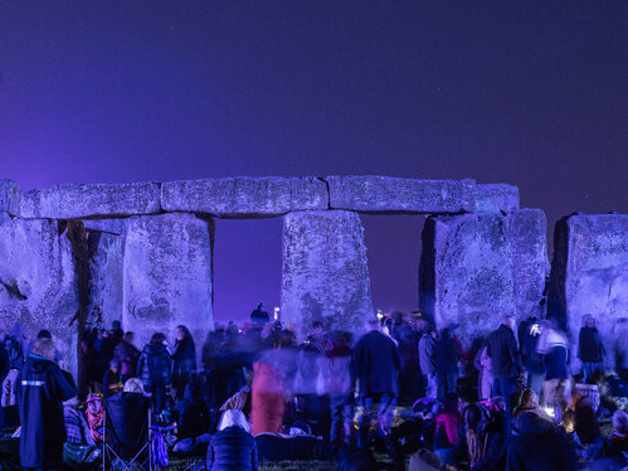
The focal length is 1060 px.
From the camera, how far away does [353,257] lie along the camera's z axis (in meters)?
16.9

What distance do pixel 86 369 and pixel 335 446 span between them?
5431 millimetres

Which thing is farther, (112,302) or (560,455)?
(112,302)

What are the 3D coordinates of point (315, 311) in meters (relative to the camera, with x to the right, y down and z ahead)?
(0.02, 1.20, 16.62)

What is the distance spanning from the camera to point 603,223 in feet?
58.1

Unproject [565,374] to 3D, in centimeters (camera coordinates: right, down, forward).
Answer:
(318, 176, 1334)

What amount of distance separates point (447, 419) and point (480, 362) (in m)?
3.35

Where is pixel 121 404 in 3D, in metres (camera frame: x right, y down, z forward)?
(-1.83, 1.61, 9.98)

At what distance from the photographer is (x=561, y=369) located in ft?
43.4

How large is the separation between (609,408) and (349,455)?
5.09m

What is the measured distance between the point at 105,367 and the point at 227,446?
598 cm

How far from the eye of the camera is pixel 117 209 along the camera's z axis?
685 inches

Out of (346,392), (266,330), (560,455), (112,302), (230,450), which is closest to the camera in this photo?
(560,455)

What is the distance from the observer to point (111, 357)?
49.9 ft

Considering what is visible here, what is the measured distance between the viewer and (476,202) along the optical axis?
17.4 metres

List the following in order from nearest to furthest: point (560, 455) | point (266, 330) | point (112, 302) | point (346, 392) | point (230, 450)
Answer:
point (560, 455) → point (230, 450) → point (346, 392) → point (266, 330) → point (112, 302)

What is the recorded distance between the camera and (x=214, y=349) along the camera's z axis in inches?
626

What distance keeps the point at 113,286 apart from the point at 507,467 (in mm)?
13167

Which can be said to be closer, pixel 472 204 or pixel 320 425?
pixel 320 425

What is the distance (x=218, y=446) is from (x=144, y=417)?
97 centimetres

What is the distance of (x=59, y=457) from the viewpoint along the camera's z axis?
10.0 meters

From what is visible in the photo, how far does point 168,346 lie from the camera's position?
587 inches

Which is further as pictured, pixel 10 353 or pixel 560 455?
pixel 10 353
